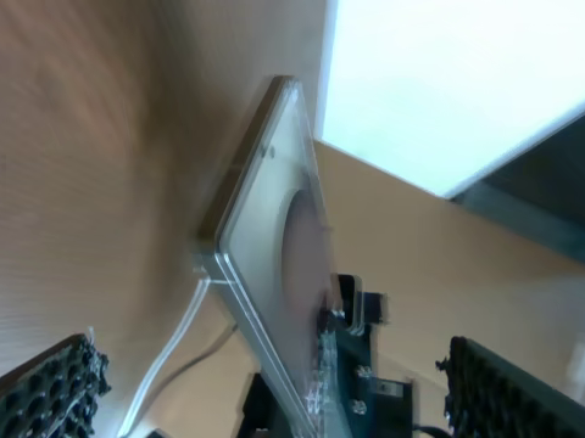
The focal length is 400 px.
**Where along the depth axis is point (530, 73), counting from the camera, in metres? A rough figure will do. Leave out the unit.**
0.51

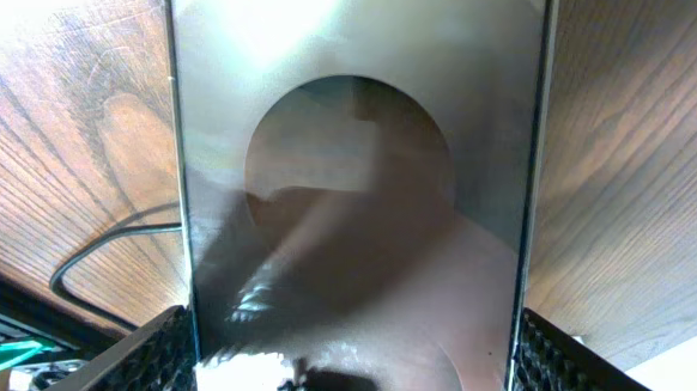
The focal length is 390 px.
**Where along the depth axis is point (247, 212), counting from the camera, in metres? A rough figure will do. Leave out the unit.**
0.09

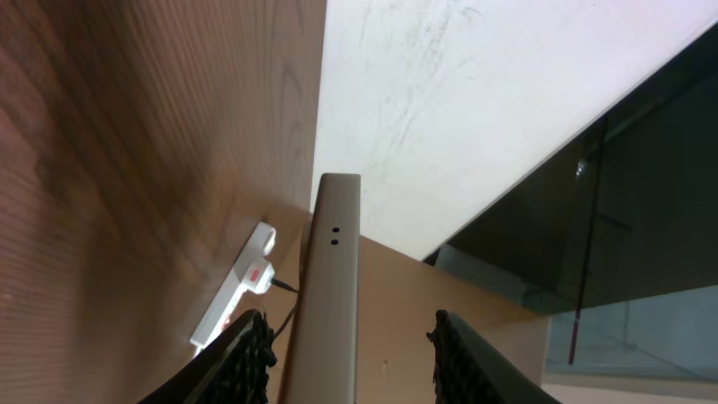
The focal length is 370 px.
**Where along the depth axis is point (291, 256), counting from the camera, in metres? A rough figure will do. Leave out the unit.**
1.04

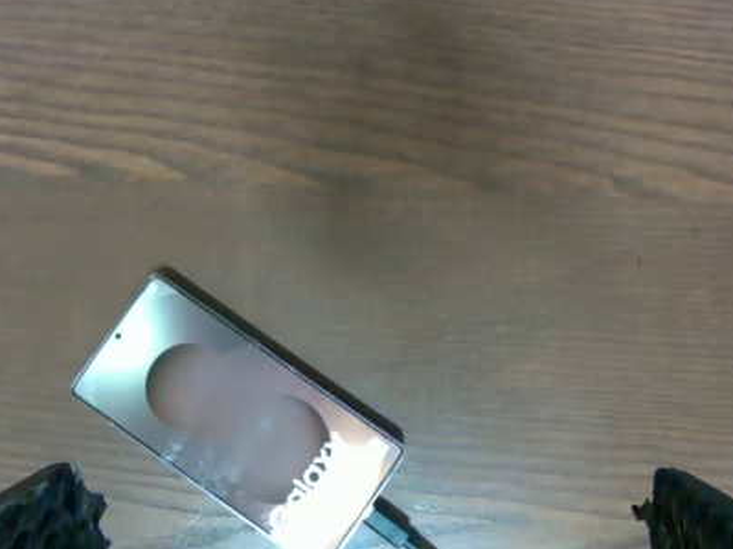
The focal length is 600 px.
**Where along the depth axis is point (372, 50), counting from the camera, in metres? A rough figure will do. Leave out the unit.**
0.35

